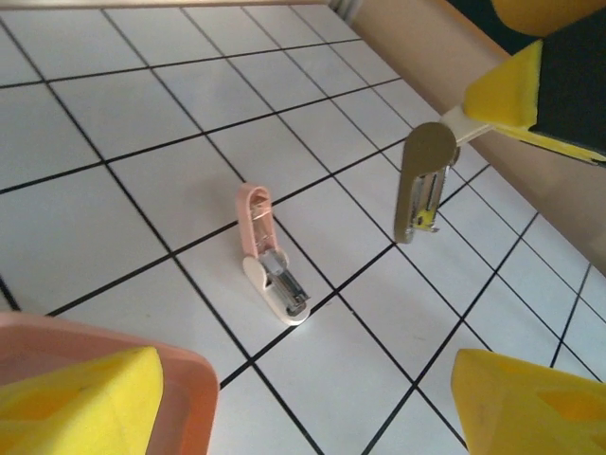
Operator: Side offset from my fingertips to the pink tray at 39,345?
1. left by 0.151 m
2. right by 0.151 m
Robot: 1. left by 0.151 m
Operator: would 0.4 m of forward travel leave the gripper short of the pale-handled stapler at 266,260
1. No
2. Yes
Robot: 1. No
Operator: I need to center on the pale-handled stapler at 266,260. Shift left or right?
1. left
2. right
Robot: 1. left
Operator: How far must I push the gripper forward so the fingertips line up with the pink tray at 39,345?
1. 0.031 m
2. 0.090 m
3. 0.052 m
Robot: 2. 0.090 m
